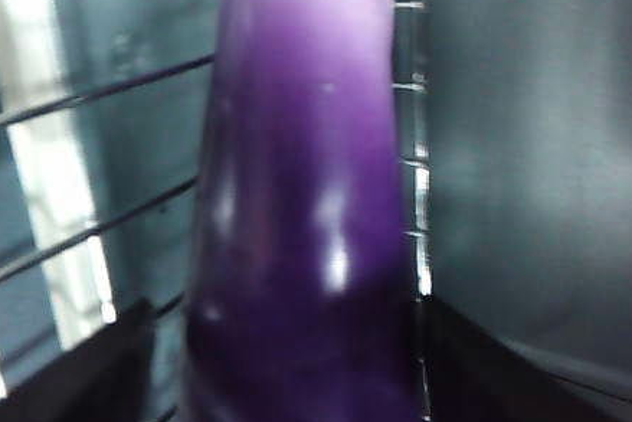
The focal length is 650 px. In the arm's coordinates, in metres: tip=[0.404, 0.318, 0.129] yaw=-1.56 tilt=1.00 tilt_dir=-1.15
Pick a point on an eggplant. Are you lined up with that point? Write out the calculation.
Eggplant: at (303, 409)
Where the gripper would land if it went straight down: (12, 264)
Offset right in the image ≈ -0.015 m (as if seen from straight overhead; perspective puts the point's pixel right of the landing spot)
Offset up in the image ≈ -0.010 m
Image right, in the arm's axes = (cos(yaw), sin(yaw)) = (cos(-1.56), sin(-1.56)) = (0.011, -1.000)
Image up, in the arm's axes = (-sin(yaw), cos(yaw)) = (1.000, 0.011)
Move = offset right * image right + offset up * image up = -0.015 * (0.011, -1.000) + (-0.010) * (1.000, 0.011) = (-0.010, 0.015) m
Goal = tip + move = (0.404, 0.318) + (-0.010, 0.015) = (0.394, 0.333) m
Distance to move = sqrt((-0.010)^2 + 0.015^2) = 0.018 m
Lined up (within 0.02 m)? 0.018 < 0.02, so yes
